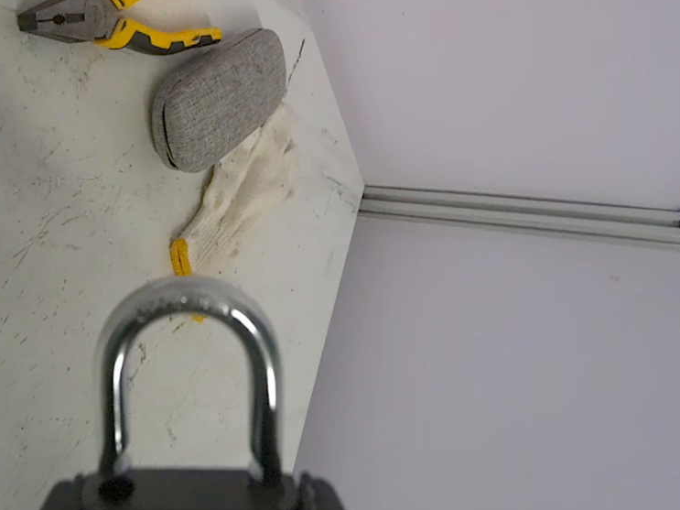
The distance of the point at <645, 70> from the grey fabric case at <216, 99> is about 422 mm.
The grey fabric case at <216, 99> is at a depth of 380 mm.
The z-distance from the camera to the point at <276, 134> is 533 mm.
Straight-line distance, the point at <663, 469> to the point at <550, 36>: 399 mm.
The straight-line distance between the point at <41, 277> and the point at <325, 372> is 538 mm.
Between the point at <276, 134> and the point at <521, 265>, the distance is 401 mm.
